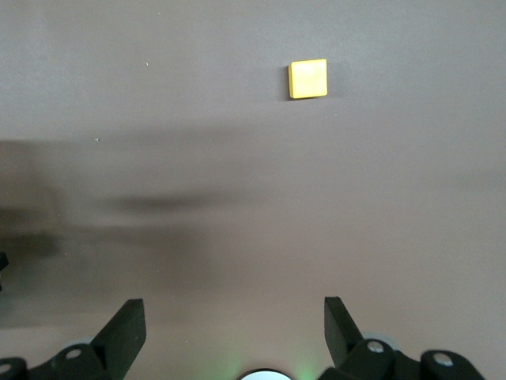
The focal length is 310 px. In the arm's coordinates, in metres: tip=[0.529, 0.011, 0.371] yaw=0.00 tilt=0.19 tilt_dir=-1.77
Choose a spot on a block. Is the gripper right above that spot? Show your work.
Block: at (308, 78)
Where the gripper would land: (254, 160)
Error right in the picture ≈ 0.082 m
Error up in the picture ≈ 0.129 m
Picture right, in the arm's axes = (cos(yaw), sin(yaw)) = (cos(0.00), sin(0.00)) = (1.000, 0.000)
Picture up, in the arm's axes = (-sin(yaw), cos(yaw)) = (0.000, 1.000)
Move = error right × picture right + error up × picture up = 0.082 × (1.000, 0.000) + 0.129 × (0.000, 1.000) = (0.082, 0.129) m
New position = tip + move = (0.529, 0.011) + (0.082, 0.129) = (0.611, 0.140) m
Length of the move = √(0.082² + 0.129²) = 0.153 m
Lined up (within 0.02 m)? 0.153 ≥ 0.02, so no
